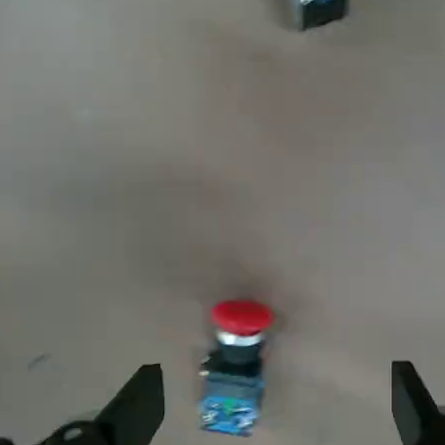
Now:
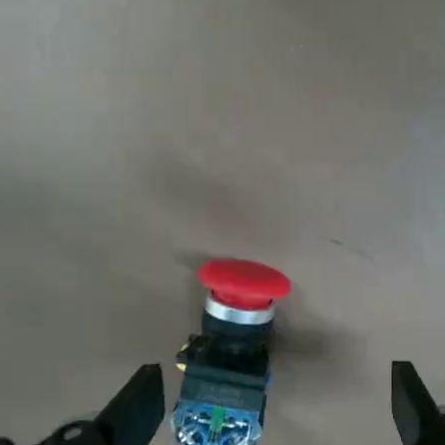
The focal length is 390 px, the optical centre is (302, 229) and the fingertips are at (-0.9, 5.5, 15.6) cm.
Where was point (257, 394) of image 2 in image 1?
[254, 389]
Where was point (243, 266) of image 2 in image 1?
[239, 306]
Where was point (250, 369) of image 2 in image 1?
[248, 373]
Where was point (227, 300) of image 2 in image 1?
[229, 330]
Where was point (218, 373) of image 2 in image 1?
[227, 377]
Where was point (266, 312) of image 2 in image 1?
[256, 336]
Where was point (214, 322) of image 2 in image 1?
[223, 344]
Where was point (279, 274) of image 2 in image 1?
[264, 308]
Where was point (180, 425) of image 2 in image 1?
[204, 411]
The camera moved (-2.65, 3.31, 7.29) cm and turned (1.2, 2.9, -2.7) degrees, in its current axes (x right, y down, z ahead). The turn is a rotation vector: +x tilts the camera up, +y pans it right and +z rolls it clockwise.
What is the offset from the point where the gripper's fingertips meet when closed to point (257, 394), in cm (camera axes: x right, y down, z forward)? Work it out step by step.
In image 1: (254, 389)
Lens distortion: small
With the camera's turn undone = (254, 389) rotated by (-1.2, -2.9, 2.7) degrees = (225, 397)
Shift in x = 225 − 257 = -32 px
Pixels from centre = 225 − 302 = -77 px
Depth = (focal length × move right − pixels from centre × move ahead) ÷ shift = (390 × (-2.65) − (-77) × 7.29) ÷ (-32) = (-1033.5 − (-561.33)) ÷ (-32) = -472.17 ÷ (-32) = 14.8 cm
Right of the camera = (x − centre x) × depth ÷ focal length = (257 − 302) × 14.8 ÷ 390 = -1.7 cm
Down from the camera = (y − centre y) × depth ÷ focal length = (394 − 229) × 14.8 ÷ 390 = 6.3 cm
Offset = (right, down, depth) − fingertips = (-1.7, 6.3, 14.8) − (-0.9, 5.5, 15.6) = (-0.8, 0.8, -0.8) cm
Between the fingers? yes
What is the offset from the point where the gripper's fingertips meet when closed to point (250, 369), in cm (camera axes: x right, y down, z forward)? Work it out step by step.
In image 1: (248, 373)
Lens distortion: small
With the camera's turn undone = (248, 373) rotated by (-1.2, -2.9, 2.7) degrees = (220, 380)
Shift in x = 220 − 250 = -30 px
Pixels from centre = 220 − 302 = -82 px
Depth = (focal length × move right − pixels from centre × move ahead) ÷ shift = (390 × (-2.65) − (-82) × 7.29) ÷ (-30) = (-1033.5 − (-597.78)) ÷ (-30) = -435.72 ÷ (-30) = 14.5 cm
Right of the camera = (x − centre x) × depth ÷ focal length = (250 − 302) × 14.5 ÷ 390 = -1.9 cm
Down from the camera = (y − centre y) × depth ÷ focal length = (369 − 229) × 14.5 ÷ 390 = 5.2 cm
Offset = (right, down, depth) − fingertips = (-1.9, 5.2, 14.5) − (-0.9, 5.5, 15.6) = (-1.0, -0.3, -1.1) cm
Between the fingers? yes
